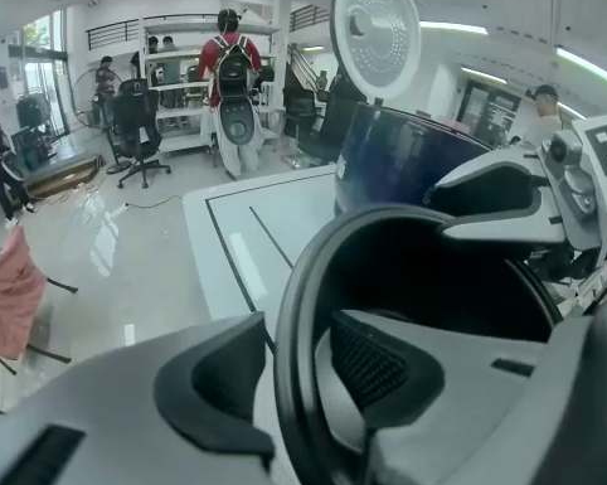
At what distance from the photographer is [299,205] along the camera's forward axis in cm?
39.3

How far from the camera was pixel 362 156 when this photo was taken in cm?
23.5

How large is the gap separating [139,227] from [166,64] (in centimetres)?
260.9

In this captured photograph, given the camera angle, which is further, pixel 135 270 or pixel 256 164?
pixel 256 164

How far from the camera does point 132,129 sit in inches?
50.06

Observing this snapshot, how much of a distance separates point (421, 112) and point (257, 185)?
522.8 centimetres

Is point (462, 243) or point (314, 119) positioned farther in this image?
point (314, 119)

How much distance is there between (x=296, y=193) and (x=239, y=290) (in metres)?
0.26

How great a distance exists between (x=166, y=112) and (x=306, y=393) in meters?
3.22

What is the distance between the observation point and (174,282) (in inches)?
42.62

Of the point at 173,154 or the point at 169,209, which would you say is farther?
the point at 173,154

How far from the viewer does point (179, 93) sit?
2.05 meters

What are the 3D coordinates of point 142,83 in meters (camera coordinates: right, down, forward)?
(-1.503, -1.435, 1.070)

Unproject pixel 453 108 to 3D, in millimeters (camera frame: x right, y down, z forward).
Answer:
(4363, -3682, 3824)

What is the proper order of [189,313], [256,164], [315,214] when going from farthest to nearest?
1. [256,164]
2. [189,313]
3. [315,214]

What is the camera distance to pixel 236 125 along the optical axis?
62.43 inches

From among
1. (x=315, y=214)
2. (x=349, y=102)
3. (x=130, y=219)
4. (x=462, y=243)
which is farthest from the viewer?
(x=349, y=102)

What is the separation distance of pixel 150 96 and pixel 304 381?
2387 mm

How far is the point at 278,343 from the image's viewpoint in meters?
0.09

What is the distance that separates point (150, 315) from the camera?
0.91 metres

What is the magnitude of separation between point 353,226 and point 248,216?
0.26m

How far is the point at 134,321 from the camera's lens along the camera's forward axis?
853mm

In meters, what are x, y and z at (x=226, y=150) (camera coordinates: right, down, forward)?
(-0.825, -0.966, 1.785)
